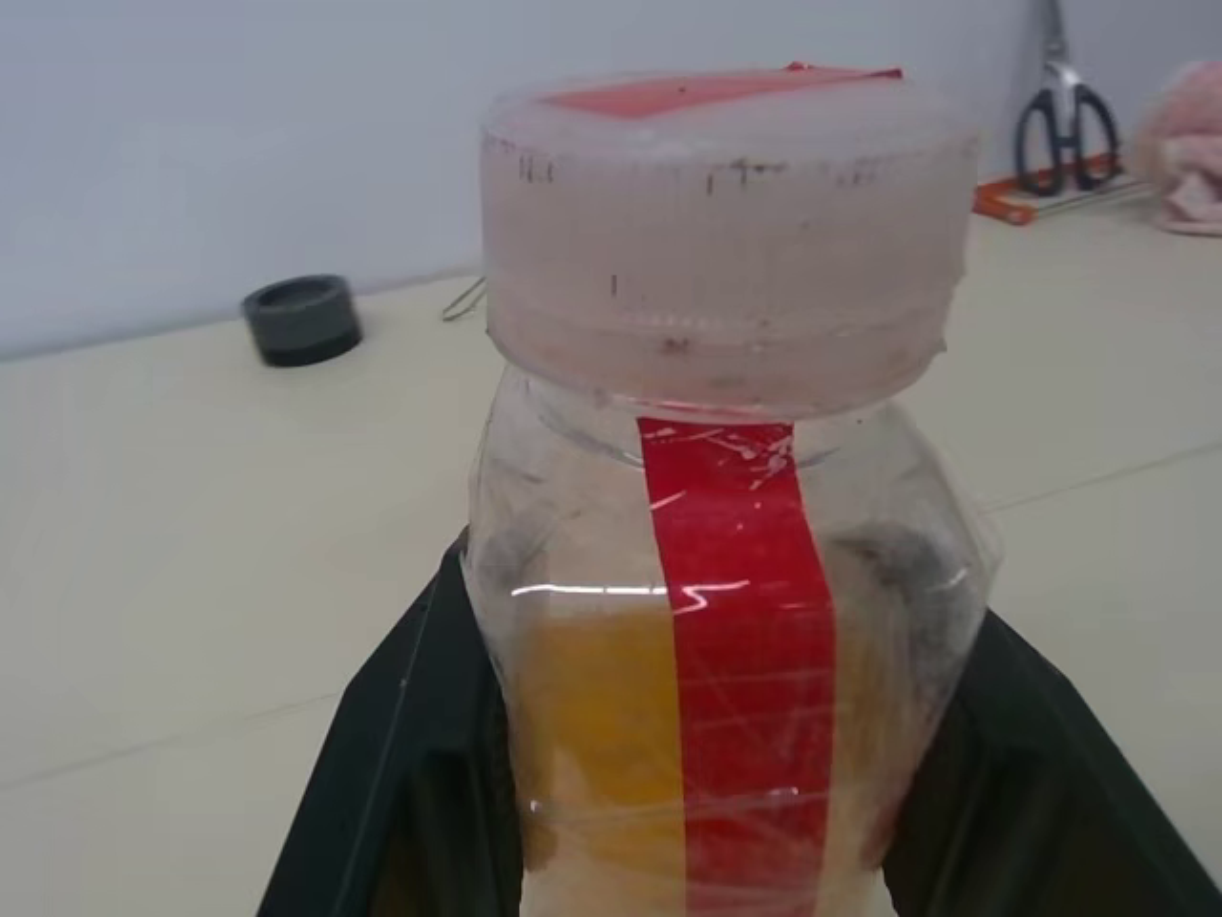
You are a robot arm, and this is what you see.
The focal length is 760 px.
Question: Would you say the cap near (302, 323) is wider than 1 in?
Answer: yes

